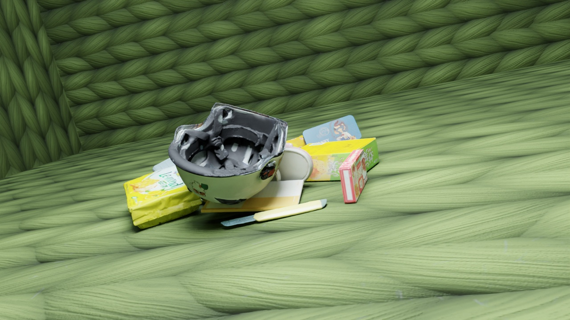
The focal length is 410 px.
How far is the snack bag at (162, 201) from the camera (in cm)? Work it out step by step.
Edges: (132, 220), (200, 197)
Actual size ≈ 17.6 cm
Apparent size = √((200 - 132)² + (220 - 197)²) = 72 px
Depth = focal length × actual size / apparent size = 410 × 17.6 / 72 = 100.2 cm
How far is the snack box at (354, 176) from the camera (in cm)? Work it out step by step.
Edges: (350, 153), (357, 200)
Actual size ≈ 10.0 cm
Apparent size = √((357 - 350)² + (200 - 153)²) = 48 px
Depth = focal length × actual size / apparent size = 410 × 10.0 / 48 = 85.4 cm
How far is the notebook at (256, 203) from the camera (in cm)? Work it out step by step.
Edges: (201, 208), (302, 189)
Actual size ≈ 22.8 cm
Apparent size = √((302 - 201)² + (208 - 189)²) = 103 px
Depth = focal length × actual size / apparent size = 410 × 22.8 / 103 = 90.8 cm
